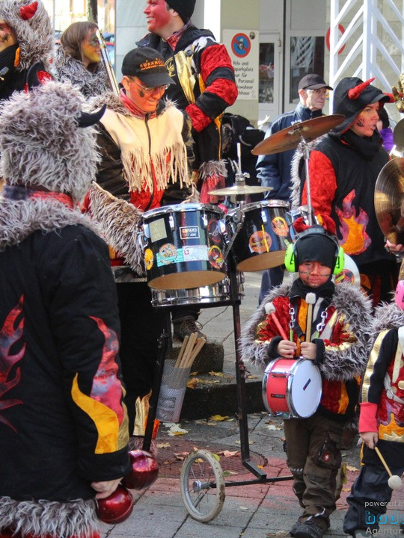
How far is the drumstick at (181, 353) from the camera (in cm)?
531.2
